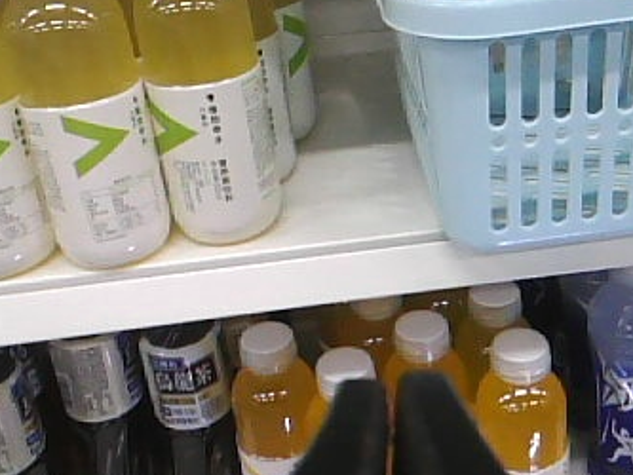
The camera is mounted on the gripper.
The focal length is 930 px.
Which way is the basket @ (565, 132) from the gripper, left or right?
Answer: right
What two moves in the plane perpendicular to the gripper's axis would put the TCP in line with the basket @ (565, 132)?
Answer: 97 mm right, 70 mm down
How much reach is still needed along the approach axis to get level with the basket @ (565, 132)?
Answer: 360 mm
